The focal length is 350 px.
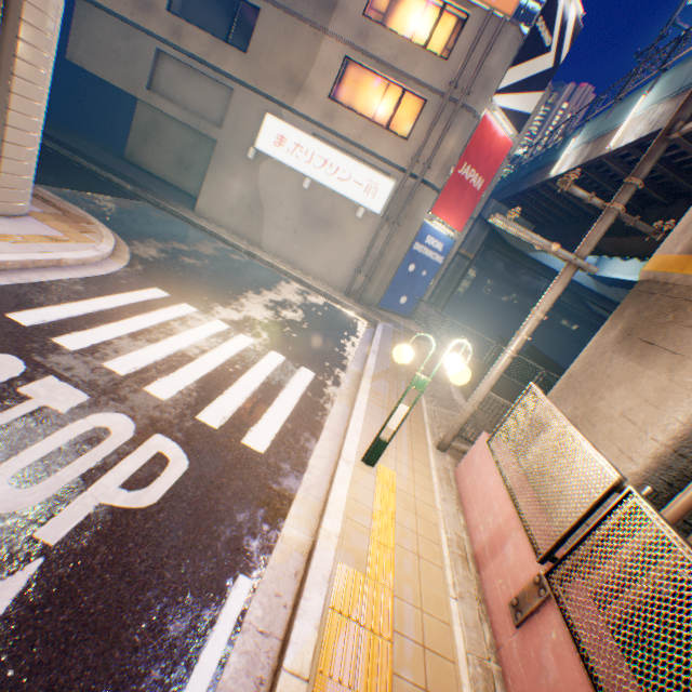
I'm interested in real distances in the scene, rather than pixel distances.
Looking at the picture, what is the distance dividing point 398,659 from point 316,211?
1531 centimetres

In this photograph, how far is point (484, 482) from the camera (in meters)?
5.25

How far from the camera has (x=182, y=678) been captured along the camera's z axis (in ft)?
8.11

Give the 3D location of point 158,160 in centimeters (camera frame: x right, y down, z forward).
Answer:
(-1099, -1086, 2027)

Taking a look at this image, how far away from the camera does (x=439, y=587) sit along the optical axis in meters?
3.97

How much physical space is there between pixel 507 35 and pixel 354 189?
301 inches

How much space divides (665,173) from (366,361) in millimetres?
12230

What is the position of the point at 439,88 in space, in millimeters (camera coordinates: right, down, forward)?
(3653, -10073, 13516)

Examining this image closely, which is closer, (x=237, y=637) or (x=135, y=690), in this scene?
(x=135, y=690)

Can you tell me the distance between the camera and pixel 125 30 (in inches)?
575

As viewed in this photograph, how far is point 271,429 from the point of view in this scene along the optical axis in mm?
5367

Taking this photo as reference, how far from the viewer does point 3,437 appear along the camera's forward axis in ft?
11.0

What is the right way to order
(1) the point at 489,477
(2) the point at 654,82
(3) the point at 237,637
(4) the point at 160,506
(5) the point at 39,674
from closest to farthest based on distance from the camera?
(5) the point at 39,674 → (3) the point at 237,637 → (4) the point at 160,506 → (1) the point at 489,477 → (2) the point at 654,82

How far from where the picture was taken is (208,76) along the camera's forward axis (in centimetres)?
1461

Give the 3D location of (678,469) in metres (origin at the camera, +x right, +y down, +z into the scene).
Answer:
(4.53, 1.69, 4.71)

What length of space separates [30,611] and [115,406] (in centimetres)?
232

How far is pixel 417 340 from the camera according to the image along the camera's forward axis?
14836 millimetres

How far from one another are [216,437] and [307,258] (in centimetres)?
1258

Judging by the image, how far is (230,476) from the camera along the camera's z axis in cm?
422

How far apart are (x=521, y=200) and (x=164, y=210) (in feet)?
71.4

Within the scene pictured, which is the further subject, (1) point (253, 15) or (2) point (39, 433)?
(1) point (253, 15)

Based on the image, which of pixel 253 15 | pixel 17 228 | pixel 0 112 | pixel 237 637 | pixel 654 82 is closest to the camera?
pixel 237 637

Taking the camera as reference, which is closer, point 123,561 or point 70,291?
point 123,561
